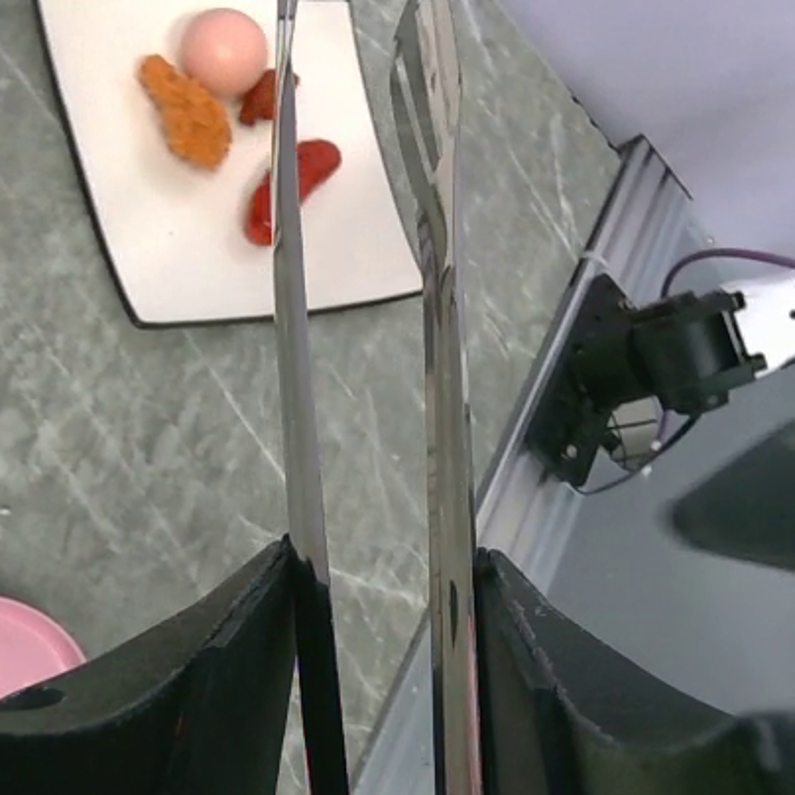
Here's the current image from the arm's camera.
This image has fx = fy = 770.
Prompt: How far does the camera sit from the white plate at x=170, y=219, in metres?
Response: Approx. 0.44 m

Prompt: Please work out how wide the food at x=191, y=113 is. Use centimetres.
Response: Approx. 3 cm

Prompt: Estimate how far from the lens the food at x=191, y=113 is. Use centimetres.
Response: Approx. 44 cm

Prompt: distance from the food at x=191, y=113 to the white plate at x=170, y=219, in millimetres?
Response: Approx. 61 mm

